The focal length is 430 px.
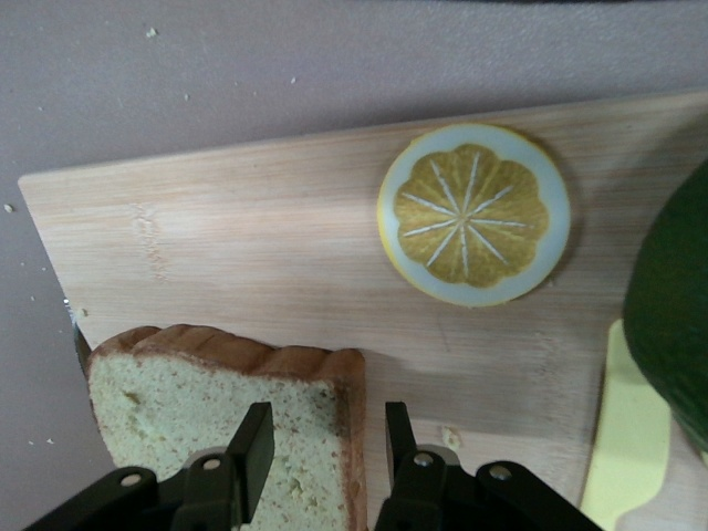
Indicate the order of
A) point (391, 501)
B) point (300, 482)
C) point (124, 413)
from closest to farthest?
point (391, 501), point (300, 482), point (124, 413)

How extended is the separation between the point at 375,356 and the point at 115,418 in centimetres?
13.8

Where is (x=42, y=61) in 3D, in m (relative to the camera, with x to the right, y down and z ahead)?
(-0.136, -0.089, 0.183)

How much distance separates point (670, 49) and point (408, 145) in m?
0.074

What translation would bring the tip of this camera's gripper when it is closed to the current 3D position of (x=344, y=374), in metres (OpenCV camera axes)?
(0.006, -0.020, -0.006)

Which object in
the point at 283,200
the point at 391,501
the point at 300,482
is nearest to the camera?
the point at 391,501

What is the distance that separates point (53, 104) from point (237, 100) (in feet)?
0.317

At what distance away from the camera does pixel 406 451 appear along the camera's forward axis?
0.122 m

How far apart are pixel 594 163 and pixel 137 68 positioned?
0.169 meters

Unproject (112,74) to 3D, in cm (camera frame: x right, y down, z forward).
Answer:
(-10.0, -7.9, 17.4)

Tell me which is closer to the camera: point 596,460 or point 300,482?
point 596,460

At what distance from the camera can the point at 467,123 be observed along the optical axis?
0.126 m

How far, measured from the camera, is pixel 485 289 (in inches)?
5.46

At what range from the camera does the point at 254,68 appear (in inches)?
6.03

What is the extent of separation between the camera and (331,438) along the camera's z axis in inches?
6.55

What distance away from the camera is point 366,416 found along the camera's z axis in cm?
18.0

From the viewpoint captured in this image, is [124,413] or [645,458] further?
[124,413]

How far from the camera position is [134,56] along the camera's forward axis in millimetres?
168

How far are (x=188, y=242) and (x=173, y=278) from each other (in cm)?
2.1

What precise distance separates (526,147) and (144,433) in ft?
0.676

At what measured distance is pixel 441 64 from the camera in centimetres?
13.3

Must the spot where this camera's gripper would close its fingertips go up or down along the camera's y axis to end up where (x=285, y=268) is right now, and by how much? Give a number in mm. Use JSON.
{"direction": "up", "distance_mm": 59}

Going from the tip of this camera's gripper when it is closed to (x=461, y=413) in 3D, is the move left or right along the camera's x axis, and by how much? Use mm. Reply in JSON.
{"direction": "right", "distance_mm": 51}

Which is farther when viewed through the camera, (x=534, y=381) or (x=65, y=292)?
(x=65, y=292)

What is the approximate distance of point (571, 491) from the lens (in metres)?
0.162

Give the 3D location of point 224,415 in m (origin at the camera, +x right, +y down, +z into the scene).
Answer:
(-0.056, 0.063, 0.181)

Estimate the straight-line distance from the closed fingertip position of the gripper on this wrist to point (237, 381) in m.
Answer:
0.040
